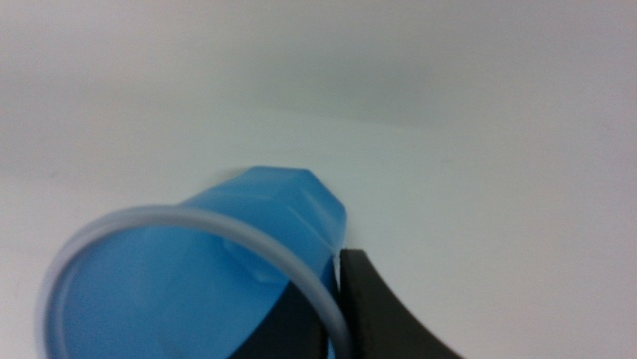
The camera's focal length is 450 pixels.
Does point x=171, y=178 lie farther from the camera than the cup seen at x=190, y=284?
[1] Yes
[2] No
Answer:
[1]
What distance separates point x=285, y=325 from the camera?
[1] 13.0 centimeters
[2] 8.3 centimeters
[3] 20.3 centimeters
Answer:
[2]
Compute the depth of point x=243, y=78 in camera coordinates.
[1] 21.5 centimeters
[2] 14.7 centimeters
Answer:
[1]
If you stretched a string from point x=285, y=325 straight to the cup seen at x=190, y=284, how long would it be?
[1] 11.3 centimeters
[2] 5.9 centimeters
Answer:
[1]
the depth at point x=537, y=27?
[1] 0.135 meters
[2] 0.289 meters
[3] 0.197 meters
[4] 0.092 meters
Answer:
[3]
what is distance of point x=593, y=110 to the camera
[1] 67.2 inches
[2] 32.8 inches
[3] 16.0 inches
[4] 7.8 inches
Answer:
[4]
